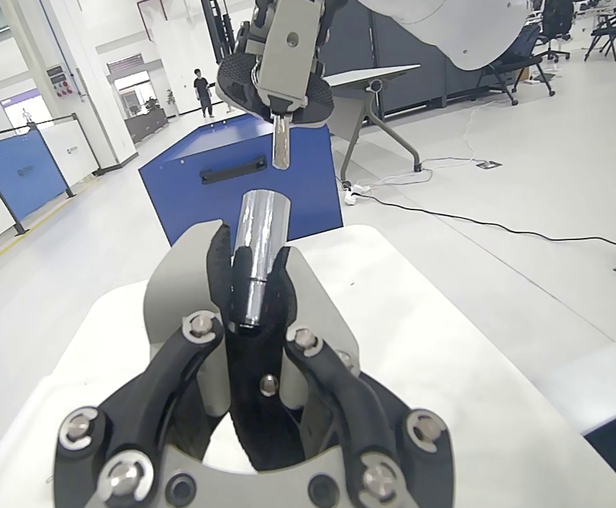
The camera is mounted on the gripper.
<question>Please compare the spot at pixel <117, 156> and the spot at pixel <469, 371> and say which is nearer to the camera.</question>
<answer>The spot at pixel <469, 371>.</answer>
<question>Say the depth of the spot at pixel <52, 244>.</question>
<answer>Approximately 9.3ft.</answer>
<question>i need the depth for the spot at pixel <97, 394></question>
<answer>Approximately 1.2ft.</answer>
